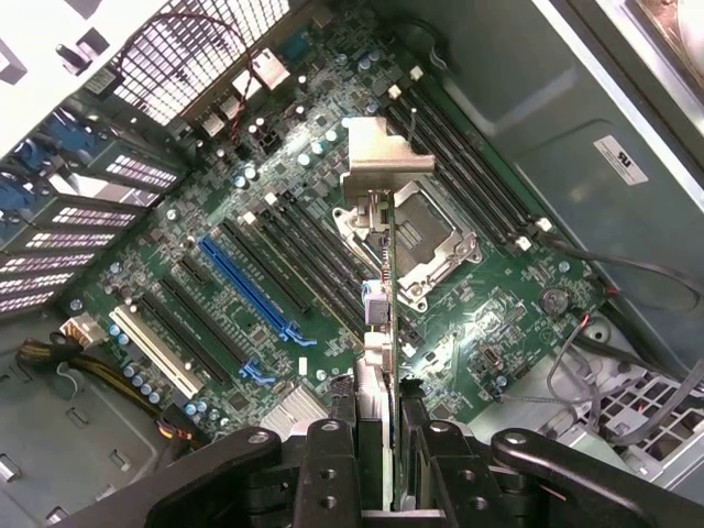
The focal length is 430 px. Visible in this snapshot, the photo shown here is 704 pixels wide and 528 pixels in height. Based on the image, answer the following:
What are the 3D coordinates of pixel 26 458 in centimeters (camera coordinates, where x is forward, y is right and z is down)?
(22.5, -17.0, 9.9)

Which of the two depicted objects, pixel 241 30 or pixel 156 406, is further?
pixel 156 406

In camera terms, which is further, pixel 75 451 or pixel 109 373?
pixel 109 373

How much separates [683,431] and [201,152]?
0.379m

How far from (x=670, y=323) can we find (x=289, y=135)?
0.987 ft

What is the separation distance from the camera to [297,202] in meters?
0.321

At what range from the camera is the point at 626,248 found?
0.902ft

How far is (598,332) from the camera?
0.353 m

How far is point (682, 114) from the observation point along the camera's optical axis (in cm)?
17.6

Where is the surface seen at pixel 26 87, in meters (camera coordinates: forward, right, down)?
(0.169, -0.128, -0.072)

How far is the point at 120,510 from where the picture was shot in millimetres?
78

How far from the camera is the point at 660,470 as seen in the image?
26.8 centimetres

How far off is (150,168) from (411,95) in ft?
0.617

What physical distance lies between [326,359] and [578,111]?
23.0 cm

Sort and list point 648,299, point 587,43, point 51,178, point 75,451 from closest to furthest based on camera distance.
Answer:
point 587,43 → point 51,178 → point 75,451 → point 648,299

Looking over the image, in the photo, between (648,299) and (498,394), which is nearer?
(648,299)

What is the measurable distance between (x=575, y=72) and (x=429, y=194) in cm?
13.6

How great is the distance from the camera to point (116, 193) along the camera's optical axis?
0.260 m

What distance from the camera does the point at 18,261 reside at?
235mm

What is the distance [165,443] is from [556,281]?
1.047 feet

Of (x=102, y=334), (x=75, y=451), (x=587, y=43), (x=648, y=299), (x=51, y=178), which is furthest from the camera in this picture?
(x=102, y=334)

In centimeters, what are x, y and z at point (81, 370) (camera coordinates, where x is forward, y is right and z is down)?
(30.0, -18.8, 7.0)

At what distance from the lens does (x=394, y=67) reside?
31.7 cm
